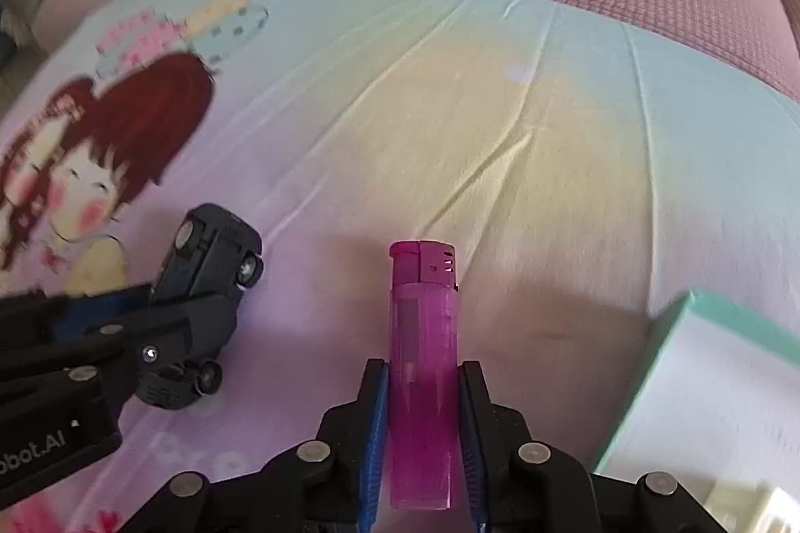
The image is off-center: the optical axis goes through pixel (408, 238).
Q1. In the camera's frame, with x right, y down, z forward, what is the (x, y, z) position of the car in cm?
A1. -7.0, -0.3, 13.2

Q2. What are the coordinates, in cm, of the translucent pink lighter in a camera-centered frame with axes x right, y down, z forward?
A2. 0.1, 2.4, 11.5

